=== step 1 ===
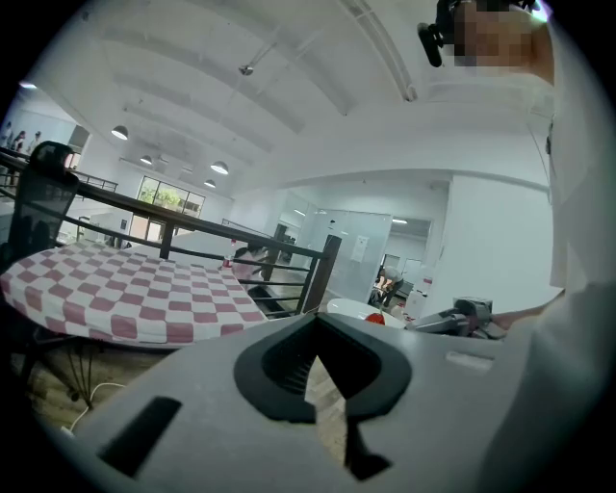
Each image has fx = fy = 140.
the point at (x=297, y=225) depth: 492 centimeters.
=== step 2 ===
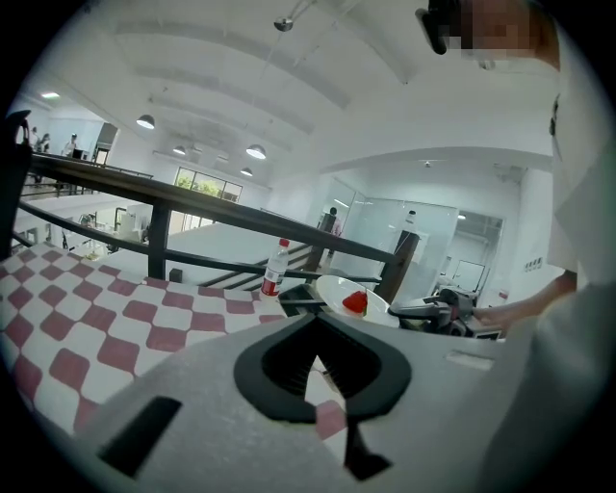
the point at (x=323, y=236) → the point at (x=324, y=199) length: 318 centimeters.
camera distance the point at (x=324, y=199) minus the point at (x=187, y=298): 331 centimeters.
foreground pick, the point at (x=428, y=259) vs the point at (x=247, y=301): The point at (x=247, y=301).
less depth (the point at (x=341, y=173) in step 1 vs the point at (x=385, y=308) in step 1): The point at (x=341, y=173) in step 1.
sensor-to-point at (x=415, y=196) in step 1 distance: 311 centimeters.
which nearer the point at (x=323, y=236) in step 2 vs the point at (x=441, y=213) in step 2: The point at (x=323, y=236) in step 2.
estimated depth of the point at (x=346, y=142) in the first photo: 220 centimeters.
